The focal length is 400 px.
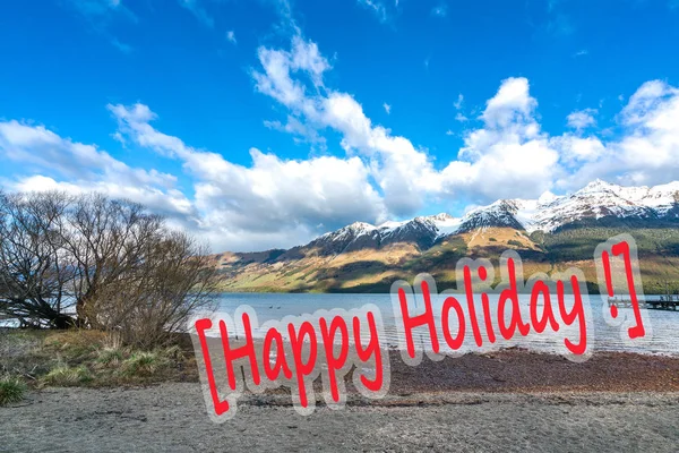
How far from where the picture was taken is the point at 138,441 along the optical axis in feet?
27.2

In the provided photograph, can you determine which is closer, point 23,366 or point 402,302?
point 402,302

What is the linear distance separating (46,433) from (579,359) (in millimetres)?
23945

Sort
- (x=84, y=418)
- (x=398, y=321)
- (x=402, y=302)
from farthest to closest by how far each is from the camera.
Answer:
1. (x=398, y=321)
2. (x=402, y=302)
3. (x=84, y=418)

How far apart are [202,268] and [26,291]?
11673 millimetres

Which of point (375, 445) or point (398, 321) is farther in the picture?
point (398, 321)

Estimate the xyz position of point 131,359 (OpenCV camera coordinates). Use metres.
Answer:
(-8.41, 5.39, 16.25)

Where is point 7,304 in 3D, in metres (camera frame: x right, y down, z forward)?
(-19.45, 4.54, 23.48)

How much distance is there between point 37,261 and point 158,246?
392 inches

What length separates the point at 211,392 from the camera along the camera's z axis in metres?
13.5

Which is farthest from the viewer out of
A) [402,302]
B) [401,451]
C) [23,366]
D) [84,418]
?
[23,366]

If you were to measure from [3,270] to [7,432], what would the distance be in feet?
63.1

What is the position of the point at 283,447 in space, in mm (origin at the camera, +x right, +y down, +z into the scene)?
(-1136, 4487, 8133)

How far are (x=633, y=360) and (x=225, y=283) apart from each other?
23.0 m

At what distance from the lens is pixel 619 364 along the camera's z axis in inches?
818

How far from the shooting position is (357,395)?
44.2ft

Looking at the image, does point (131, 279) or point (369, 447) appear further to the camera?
point (131, 279)

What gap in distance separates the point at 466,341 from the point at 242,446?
2488 cm

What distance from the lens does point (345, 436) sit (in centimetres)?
902

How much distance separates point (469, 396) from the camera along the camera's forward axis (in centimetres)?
1380

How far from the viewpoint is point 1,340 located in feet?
63.7

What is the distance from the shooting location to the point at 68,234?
993 inches

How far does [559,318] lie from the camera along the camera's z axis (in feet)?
180
